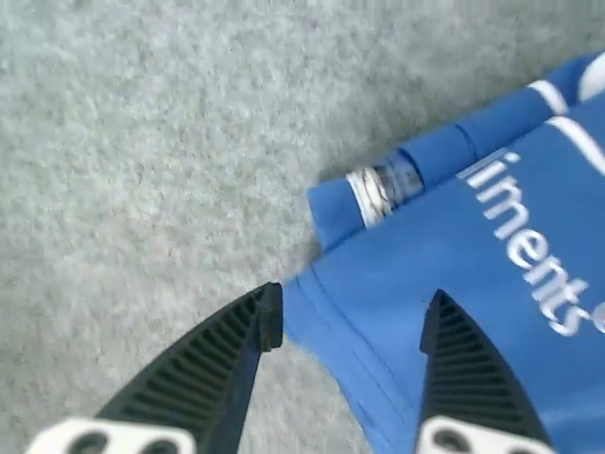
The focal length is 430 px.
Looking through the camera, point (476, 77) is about 16.1 cm away.
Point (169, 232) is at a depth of 18.0 cm.
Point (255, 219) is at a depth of 17.8 cm.
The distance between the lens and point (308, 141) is 16.9 cm.
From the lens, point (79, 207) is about 17.8 cm away.
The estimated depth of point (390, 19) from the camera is 15.7 cm.
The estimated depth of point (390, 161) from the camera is 16.2 cm.
